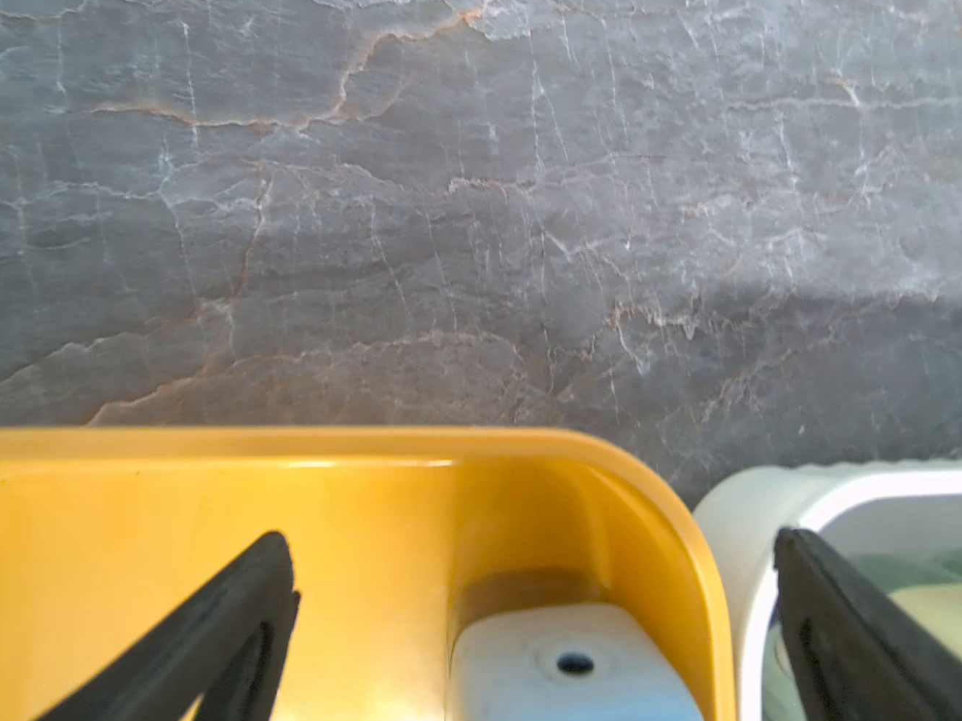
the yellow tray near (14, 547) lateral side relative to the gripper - left
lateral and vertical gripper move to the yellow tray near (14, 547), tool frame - left 15 centimeters; down 4 centimeters
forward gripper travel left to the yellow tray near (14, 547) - 3 centimeters
